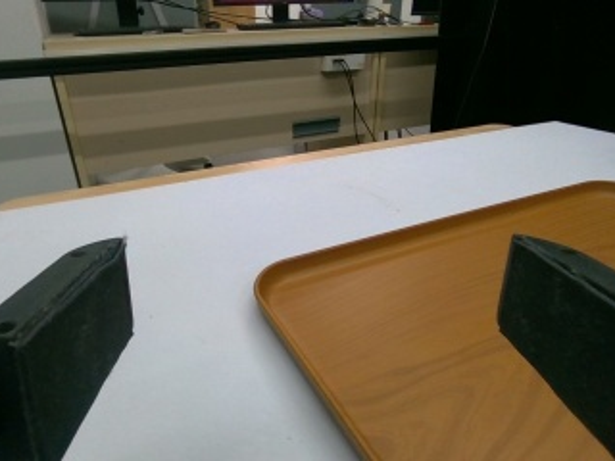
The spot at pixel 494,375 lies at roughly 8.1 in from the camera.
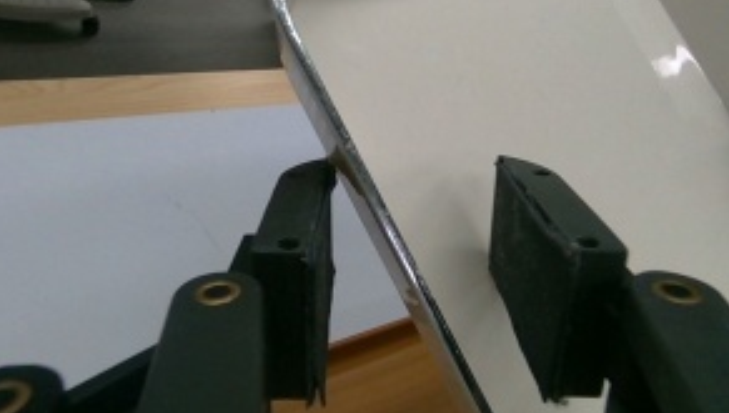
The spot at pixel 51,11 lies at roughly 60.9 in from the camera.
